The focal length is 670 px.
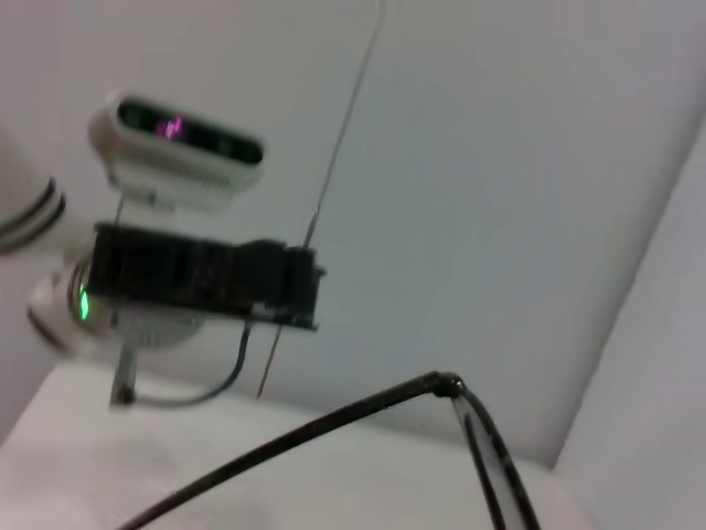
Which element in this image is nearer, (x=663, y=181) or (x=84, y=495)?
(x=84, y=495)

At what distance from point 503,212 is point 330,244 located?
0.603ft

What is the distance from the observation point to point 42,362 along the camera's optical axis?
660mm

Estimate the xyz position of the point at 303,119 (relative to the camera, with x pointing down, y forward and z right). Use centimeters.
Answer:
(-14.4, 65.2, -5.5)

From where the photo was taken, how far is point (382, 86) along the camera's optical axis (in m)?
0.650

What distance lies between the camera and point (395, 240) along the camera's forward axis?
0.695 m

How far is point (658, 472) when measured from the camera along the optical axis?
0.602 m

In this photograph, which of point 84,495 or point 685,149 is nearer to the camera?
point 84,495

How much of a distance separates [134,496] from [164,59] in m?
0.385

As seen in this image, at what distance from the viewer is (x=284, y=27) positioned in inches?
24.77

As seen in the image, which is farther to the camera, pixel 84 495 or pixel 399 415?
pixel 399 415

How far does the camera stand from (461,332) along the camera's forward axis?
2.399ft

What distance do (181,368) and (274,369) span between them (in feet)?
0.315

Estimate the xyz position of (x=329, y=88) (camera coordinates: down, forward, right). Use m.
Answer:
(-0.172, 0.647, -0.030)

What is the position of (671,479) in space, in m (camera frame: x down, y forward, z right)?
(0.185, 0.587, 0.270)

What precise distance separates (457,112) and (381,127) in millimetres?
77

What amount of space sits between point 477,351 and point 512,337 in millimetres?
42

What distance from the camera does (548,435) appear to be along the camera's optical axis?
77.5 cm

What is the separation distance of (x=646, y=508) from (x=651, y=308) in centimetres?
18.8

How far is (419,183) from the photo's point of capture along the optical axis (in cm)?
68.1

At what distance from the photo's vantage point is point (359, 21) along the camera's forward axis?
0.634 meters
